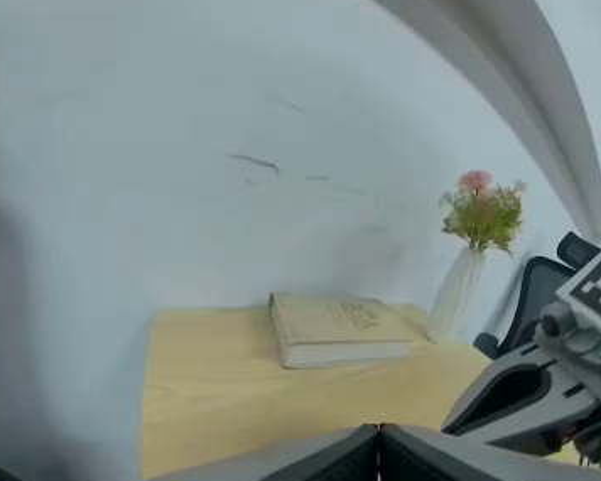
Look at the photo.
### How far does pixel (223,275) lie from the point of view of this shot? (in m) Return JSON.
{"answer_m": 0.446}

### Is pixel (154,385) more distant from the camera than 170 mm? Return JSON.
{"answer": true}

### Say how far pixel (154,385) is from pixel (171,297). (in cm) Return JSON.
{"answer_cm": 17.5}

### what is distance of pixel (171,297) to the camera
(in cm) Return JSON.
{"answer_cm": 42.4}

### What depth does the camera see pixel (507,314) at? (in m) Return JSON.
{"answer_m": 0.960}

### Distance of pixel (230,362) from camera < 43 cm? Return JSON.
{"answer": true}

